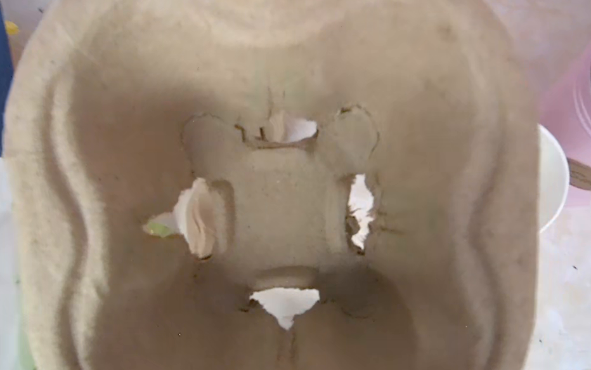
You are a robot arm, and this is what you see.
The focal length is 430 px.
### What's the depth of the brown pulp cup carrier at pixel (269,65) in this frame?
around 3.9 in

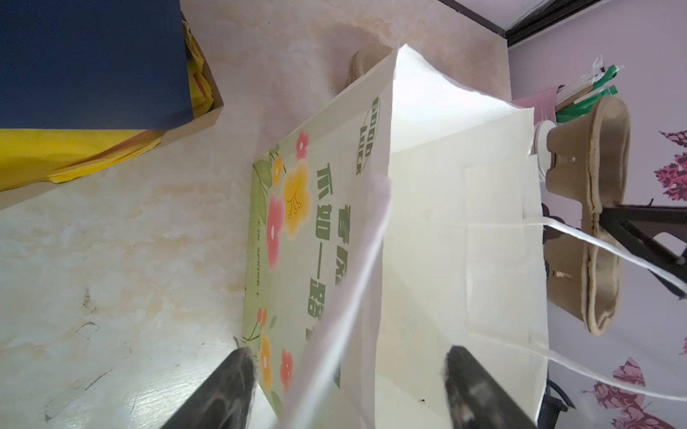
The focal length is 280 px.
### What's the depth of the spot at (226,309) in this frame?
around 12.7 in

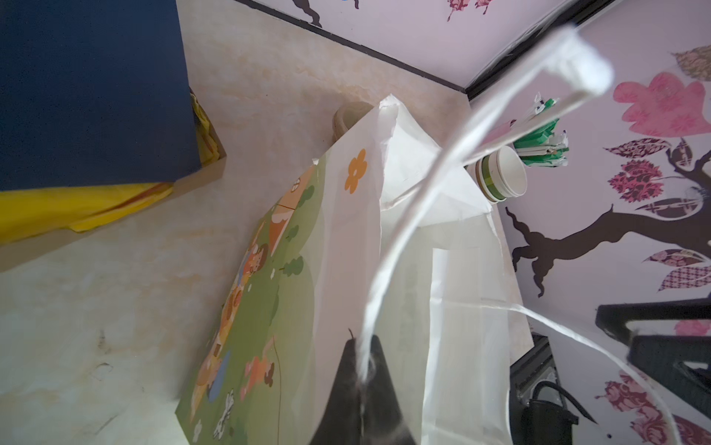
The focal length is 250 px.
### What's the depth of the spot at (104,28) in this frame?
around 9.4 in

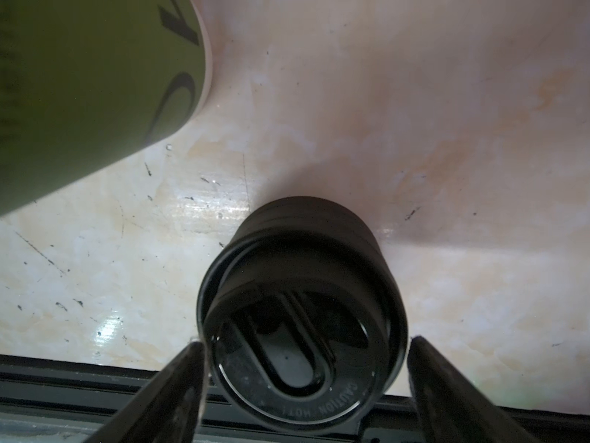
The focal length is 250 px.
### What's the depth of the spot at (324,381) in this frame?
around 3.7 in

